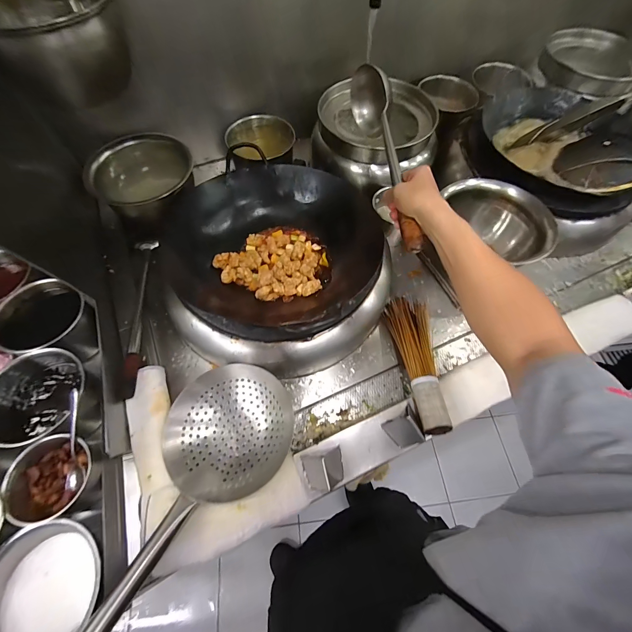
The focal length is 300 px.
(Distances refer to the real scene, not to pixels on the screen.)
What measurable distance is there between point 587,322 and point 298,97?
43.15 inches

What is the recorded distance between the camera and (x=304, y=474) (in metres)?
0.53

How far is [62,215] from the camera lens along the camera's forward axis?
0.73 meters

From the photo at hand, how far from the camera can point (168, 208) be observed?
74.9 centimetres

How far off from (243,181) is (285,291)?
30.2 cm

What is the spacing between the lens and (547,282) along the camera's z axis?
31.04 inches

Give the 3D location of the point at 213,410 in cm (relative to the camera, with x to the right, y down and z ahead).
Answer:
(-20.5, 18.9, 60.1)

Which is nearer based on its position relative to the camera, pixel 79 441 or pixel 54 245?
pixel 79 441

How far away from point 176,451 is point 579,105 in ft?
4.47

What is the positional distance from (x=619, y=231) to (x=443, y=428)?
797 millimetres

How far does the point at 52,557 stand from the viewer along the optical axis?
1.522 ft

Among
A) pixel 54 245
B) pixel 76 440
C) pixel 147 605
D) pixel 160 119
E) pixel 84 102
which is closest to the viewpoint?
pixel 76 440

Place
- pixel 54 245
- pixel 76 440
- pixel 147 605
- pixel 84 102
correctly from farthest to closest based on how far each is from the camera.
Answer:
pixel 147 605 → pixel 54 245 → pixel 84 102 → pixel 76 440

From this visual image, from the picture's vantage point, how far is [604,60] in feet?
3.16

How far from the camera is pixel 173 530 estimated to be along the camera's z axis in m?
0.47

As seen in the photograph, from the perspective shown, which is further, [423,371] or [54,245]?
[54,245]

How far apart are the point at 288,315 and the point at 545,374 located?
1.524 feet

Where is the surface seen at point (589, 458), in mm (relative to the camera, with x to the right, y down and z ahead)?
(197, 103, 218)

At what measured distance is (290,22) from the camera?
904 millimetres

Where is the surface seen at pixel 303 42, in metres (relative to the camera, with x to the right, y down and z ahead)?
(-0.038, -0.857, 0.944)

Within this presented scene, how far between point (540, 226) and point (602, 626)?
741mm

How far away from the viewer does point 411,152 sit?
2.615ft

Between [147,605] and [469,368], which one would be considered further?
[147,605]
